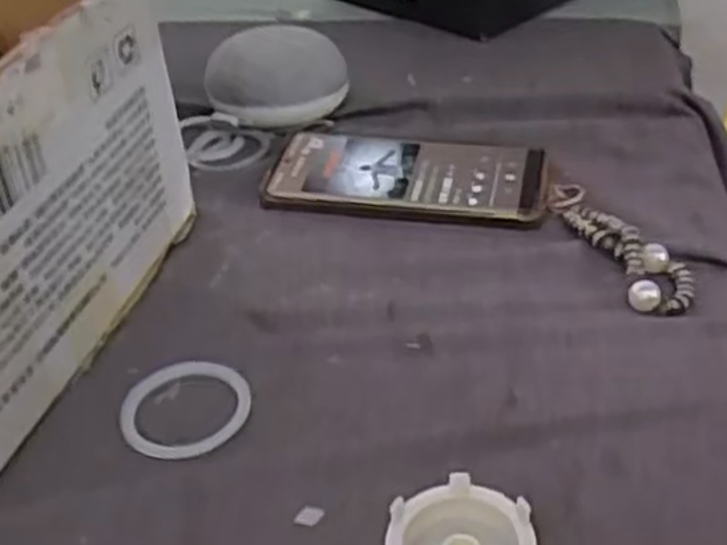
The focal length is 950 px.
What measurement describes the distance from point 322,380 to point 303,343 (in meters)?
0.028

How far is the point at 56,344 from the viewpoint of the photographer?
441 mm

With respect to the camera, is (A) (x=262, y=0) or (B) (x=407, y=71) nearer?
(B) (x=407, y=71)

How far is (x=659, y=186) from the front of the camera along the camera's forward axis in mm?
558

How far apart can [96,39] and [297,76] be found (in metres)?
0.215

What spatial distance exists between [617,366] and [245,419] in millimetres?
175

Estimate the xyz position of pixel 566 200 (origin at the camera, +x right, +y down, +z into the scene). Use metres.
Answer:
(0.118, -0.042, 0.544)

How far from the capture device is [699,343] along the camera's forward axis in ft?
1.473

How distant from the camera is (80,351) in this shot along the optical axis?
460 mm

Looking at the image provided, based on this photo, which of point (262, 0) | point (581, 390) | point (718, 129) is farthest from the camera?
point (262, 0)

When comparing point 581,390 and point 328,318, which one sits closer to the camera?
point 581,390

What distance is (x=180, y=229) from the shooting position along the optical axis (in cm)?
53.8

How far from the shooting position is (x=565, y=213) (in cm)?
53.6

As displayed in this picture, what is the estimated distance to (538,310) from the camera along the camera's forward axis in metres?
0.475

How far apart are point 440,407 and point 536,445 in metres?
0.047

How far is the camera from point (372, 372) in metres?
0.453

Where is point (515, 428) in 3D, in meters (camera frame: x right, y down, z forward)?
(0.066, 0.068, 0.413)

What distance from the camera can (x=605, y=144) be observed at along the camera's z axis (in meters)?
0.594

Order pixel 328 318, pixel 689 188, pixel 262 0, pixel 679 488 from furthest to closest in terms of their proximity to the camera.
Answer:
pixel 262 0 → pixel 689 188 → pixel 328 318 → pixel 679 488

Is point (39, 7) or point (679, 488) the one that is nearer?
point (679, 488)

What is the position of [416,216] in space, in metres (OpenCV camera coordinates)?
(0.031, -0.033, 0.552)

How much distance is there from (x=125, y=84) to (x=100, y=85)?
0.082 feet

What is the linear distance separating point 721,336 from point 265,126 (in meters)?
0.329
